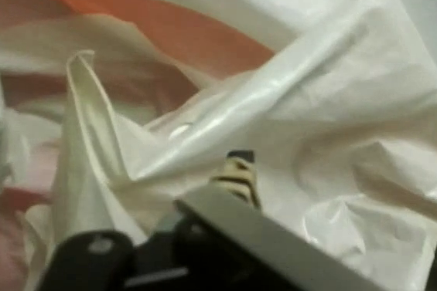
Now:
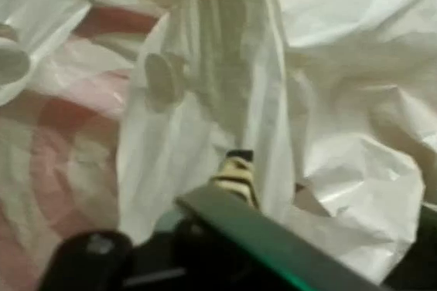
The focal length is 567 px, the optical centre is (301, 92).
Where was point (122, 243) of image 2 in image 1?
on the gripper
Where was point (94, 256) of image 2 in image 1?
on the gripper
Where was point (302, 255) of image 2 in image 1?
on the gripper
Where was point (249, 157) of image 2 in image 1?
on the gripper
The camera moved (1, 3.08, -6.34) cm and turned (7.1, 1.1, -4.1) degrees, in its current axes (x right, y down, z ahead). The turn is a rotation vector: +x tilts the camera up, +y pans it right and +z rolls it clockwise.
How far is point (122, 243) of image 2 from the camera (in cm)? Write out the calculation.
Same point in image 1: it moves with the camera, so can't triangulate
Depth ≈ 10.5 cm
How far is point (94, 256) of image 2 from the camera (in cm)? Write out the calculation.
Same point in image 1: it moves with the camera, so can't triangulate
Depth ≈ 10.0 cm
